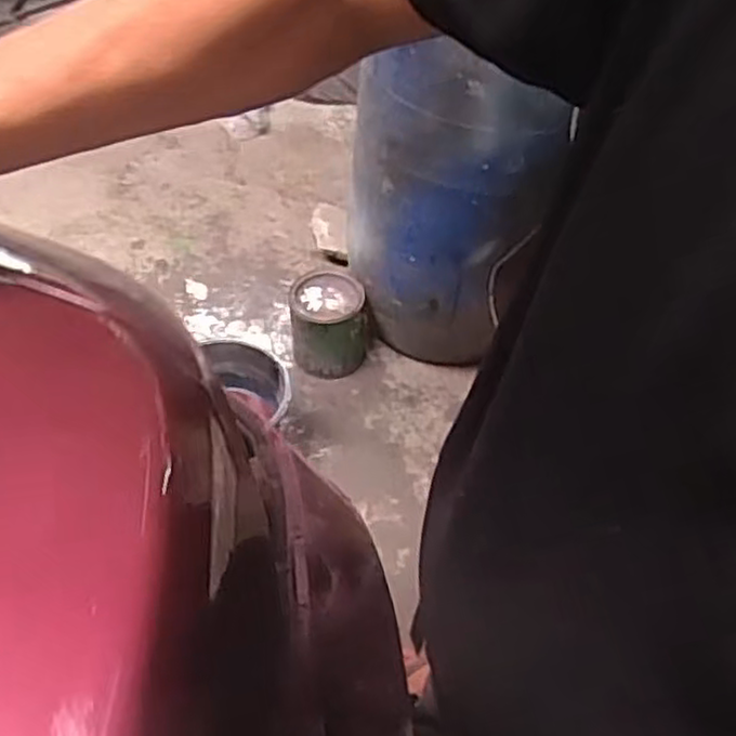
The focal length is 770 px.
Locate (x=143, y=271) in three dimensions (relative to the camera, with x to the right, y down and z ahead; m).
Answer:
(-0.562, -0.242, 1.900)

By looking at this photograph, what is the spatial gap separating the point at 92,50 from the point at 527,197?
1.015 m

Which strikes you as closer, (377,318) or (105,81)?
(105,81)

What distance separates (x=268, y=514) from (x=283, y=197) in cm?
151.4

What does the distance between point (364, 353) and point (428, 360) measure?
0.474 feet

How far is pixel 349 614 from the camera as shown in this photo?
68.2 cm

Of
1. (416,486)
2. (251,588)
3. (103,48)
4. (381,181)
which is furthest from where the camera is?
(416,486)

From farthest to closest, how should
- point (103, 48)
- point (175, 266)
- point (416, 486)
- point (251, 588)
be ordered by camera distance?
point (175, 266), point (416, 486), point (251, 588), point (103, 48)

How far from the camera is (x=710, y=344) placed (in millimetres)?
241

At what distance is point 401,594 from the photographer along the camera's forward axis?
1381 mm

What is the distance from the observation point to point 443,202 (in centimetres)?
129.7

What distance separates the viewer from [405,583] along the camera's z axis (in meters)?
1.403

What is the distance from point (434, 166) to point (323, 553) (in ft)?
2.541

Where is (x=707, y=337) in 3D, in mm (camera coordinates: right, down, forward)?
(104, -10, 241)

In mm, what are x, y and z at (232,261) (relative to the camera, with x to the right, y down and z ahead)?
(-343, -268, 1923)

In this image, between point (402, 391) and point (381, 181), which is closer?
point (381, 181)

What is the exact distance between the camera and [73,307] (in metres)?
0.391

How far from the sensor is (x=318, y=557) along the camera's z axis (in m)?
0.670

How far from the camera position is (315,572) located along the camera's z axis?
2.162 ft

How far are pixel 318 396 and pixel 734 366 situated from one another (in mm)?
1449

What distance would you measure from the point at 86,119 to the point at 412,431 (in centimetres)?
129.4

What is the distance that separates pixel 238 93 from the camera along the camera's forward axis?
1.273 ft

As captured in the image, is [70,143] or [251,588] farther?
[251,588]
